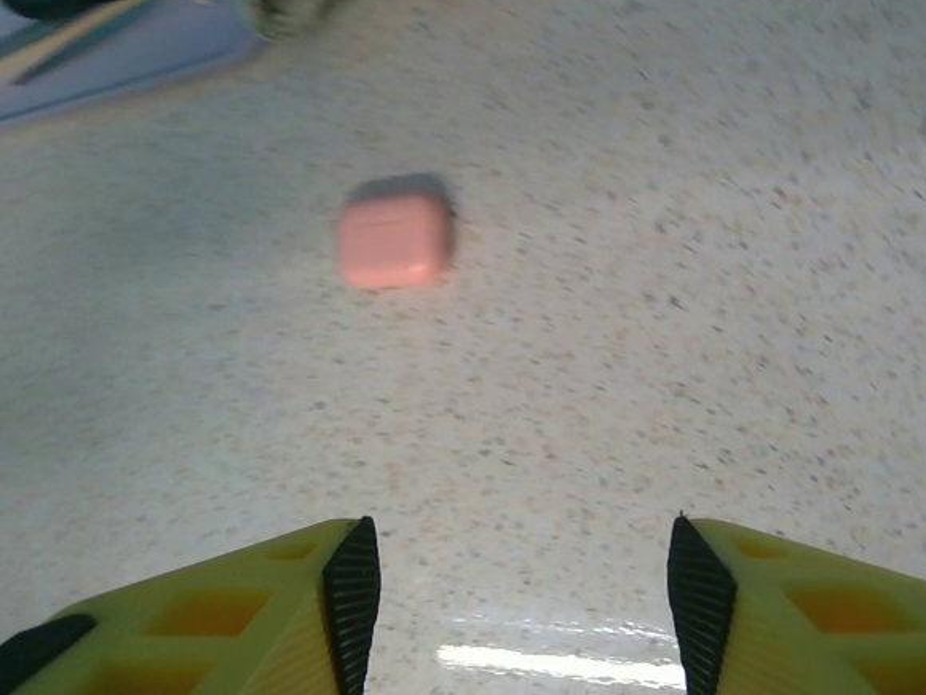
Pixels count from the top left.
Operator: How far to the left or right of where the gripper is pointing is the lavender tray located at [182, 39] in inches? Return JSON. Positive means left.
Robot: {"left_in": 7.8}
Operator: Quick check: fingertips to the lavender tray, along the approach axis, how far in inches? Return JSON.
Robot: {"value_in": 13.1}
Operator: you need to point at the lavender tray - up or down in your camera picture? Return JSON.
Robot: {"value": "up"}
